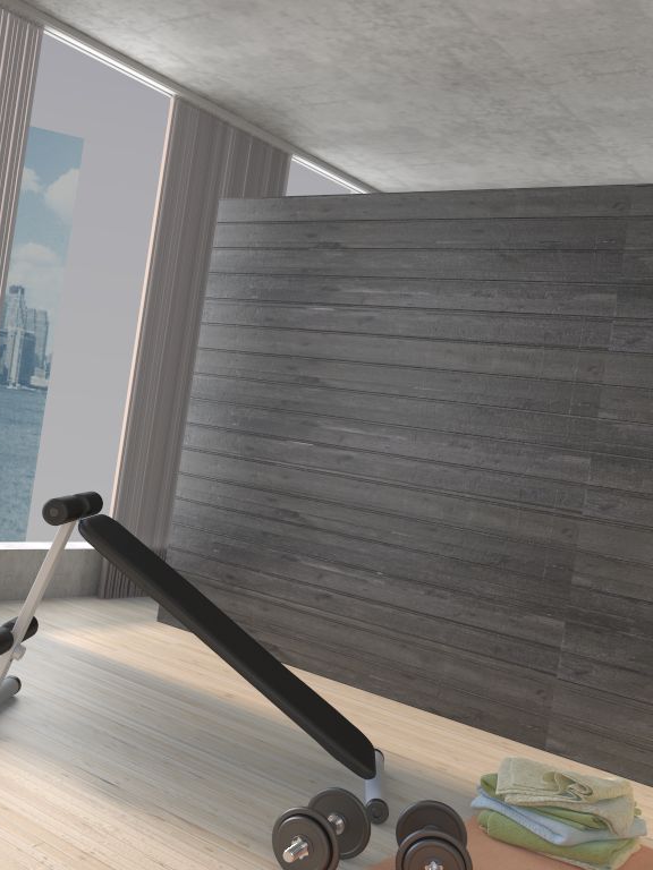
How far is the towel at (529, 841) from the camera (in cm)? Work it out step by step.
Endpoints: (478, 822), (633, 852)
True size ≈ 45.4 cm
Size in the image = √((633 - 478)² + (852 - 822)²) = 158 px
Focal length ≈ 1010 px
Depth = focal length × true size / size in the image = 1010 × 45.4 / 158 = 290.2 cm
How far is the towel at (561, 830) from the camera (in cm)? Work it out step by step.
Endpoints: (471, 804), (644, 835)
True size ≈ 50.9 cm
Size in the image = √((644 - 471)² + (835 - 804)²) = 176 px
Depth = focal length × true size / size in the image = 1010 × 50.9 / 176 = 292.1 cm
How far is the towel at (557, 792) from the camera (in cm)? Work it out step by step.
Endpoints: (498, 769), (633, 812)
True size ≈ 40.9 cm
Size in the image = √((633 - 498)² + (812 - 769)²) = 142 px
Depth = focal length × true size / size in the image = 1010 × 40.9 / 142 = 290.9 cm
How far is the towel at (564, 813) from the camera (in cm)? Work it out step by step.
Endpoints: (480, 778), (638, 816)
True size ≈ 47.3 cm
Size in the image = √((638 - 480)² + (816 - 778)²) = 163 px
Depth = focal length × true size / size in the image = 1010 × 47.3 / 163 = 293.1 cm
